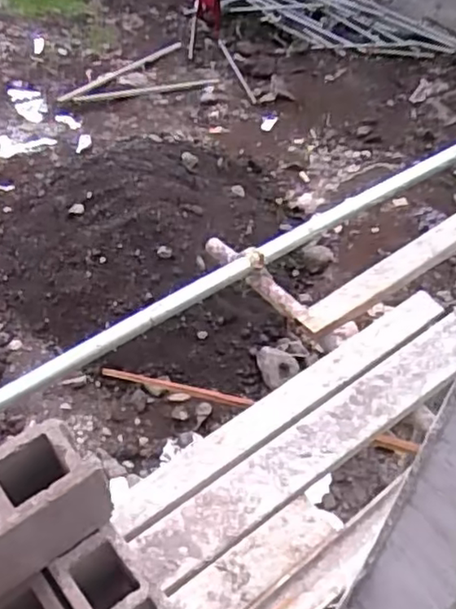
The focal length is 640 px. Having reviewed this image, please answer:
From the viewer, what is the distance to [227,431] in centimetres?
145.0

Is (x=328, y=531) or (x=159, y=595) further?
(x=328, y=531)

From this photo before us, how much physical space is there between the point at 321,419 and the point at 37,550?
27.86 inches

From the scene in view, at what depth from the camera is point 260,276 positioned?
1.82m

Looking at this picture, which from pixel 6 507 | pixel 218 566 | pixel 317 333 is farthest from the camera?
pixel 317 333

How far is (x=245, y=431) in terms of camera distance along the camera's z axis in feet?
4.73

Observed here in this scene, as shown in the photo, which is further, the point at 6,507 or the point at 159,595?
the point at 159,595

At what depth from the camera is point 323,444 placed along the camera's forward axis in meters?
1.41

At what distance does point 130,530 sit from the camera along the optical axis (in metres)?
1.27

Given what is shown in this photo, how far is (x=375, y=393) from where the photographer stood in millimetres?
1508

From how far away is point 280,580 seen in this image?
1.23 meters

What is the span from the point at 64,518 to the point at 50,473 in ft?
0.25

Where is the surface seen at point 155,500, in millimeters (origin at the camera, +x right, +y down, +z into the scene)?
(-151, 413, 1319)

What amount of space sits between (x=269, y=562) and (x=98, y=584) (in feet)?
1.10

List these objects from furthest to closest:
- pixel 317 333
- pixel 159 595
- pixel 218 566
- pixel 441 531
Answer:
pixel 317 333 > pixel 218 566 > pixel 159 595 > pixel 441 531

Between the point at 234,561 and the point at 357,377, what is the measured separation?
52.5 centimetres

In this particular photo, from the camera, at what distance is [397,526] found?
0.67m

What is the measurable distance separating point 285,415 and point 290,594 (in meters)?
0.39

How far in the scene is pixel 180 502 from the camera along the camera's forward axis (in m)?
1.31

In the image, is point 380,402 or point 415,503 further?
point 380,402

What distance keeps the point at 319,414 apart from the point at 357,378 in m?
0.14

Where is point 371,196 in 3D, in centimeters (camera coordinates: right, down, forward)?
(41.7, -31.4, 195.4)

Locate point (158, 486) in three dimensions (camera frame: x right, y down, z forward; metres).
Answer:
(-0.149, 0.388, 1.342)
